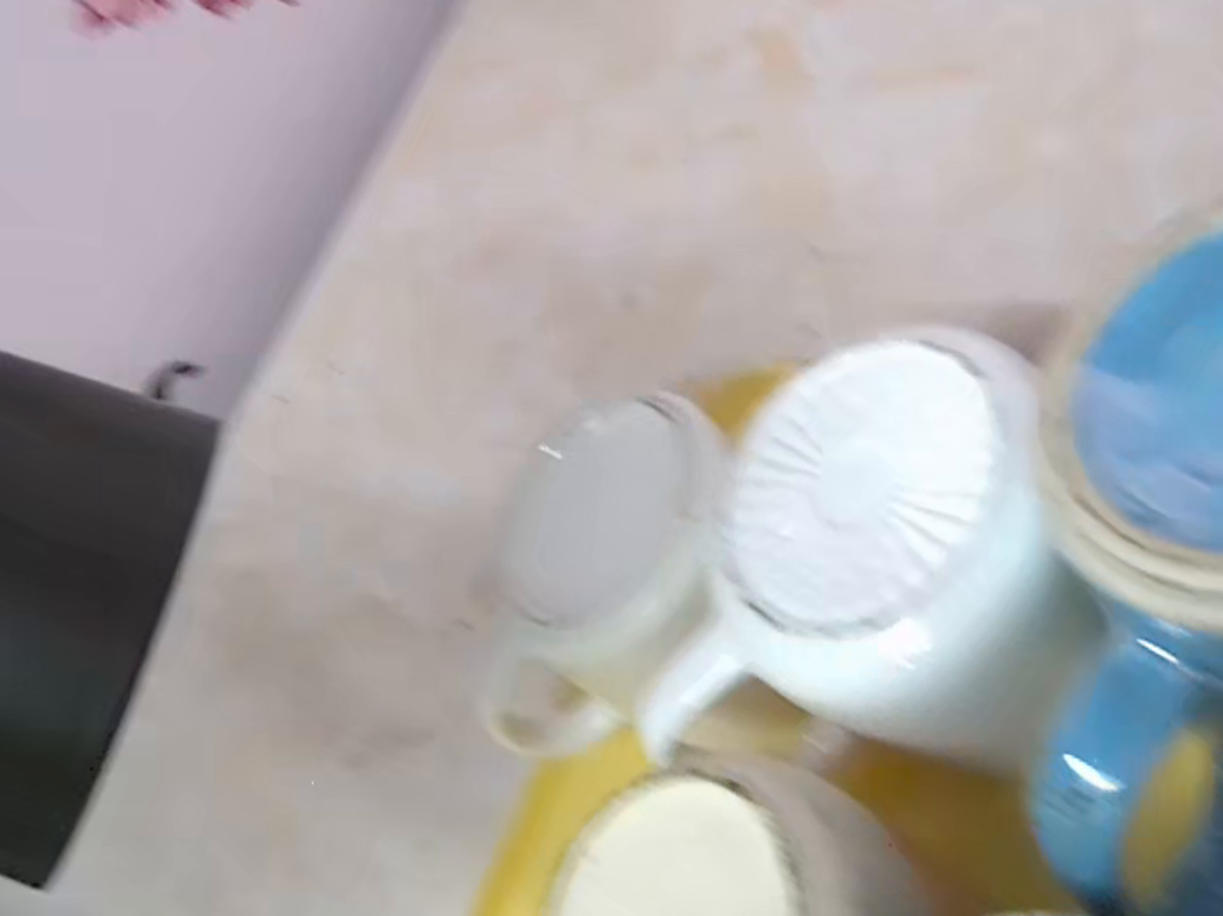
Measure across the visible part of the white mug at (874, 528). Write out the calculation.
Actual size ≈ 9.0 cm
Opposite edges: (867, 737), (881, 339)
Size in pixels = sqrt((881 - 867)^2 + (737 - 339)^2) = 398 px
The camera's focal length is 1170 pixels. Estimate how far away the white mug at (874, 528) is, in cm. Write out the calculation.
Distance from the camera = focal length * actual size / size in pixels = 1170 * 9.0 / 398 = 26.5 cm
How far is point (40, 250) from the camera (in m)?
0.69
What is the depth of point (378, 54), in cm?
81.7
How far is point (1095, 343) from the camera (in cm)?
21.8
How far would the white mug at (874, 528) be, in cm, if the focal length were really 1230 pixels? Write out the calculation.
Distance from the camera = focal length * actual size / size in pixels = 1230 * 9.0 / 398 = 27.8 cm
